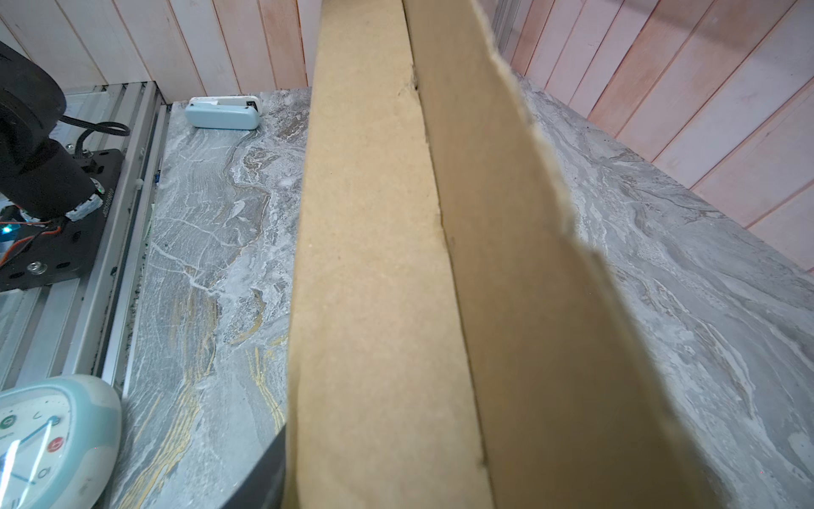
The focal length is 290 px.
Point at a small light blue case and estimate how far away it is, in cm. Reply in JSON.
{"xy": [223, 113], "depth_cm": 43.0}
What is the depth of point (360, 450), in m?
0.062
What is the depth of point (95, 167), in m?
0.361
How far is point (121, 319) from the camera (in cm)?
27.3
